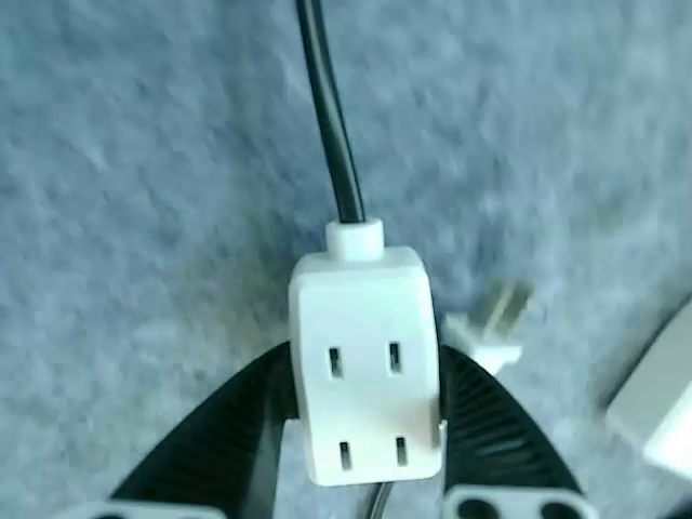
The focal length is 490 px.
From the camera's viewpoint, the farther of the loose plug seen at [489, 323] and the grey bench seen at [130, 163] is the loose plug.
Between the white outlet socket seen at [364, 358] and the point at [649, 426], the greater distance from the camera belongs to the point at [649, 426].
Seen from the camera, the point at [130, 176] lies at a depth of 11.8 cm.
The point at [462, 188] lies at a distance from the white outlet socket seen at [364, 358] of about 5.6 cm.
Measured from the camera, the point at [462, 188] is 13.0 cm away.
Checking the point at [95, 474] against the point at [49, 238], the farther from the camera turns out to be the point at [95, 474].
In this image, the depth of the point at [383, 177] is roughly 12.5 cm.
